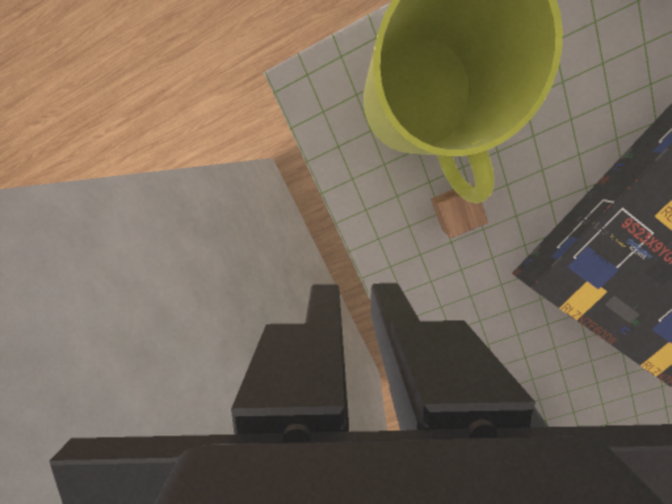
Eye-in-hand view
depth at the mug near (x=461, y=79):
23.5 centimeters.
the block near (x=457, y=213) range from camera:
24.5 centimeters.
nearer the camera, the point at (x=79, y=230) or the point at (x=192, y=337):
The point at (x=79, y=230).
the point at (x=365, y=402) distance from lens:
101.8 centimeters.
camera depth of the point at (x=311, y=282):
98.5 centimeters.
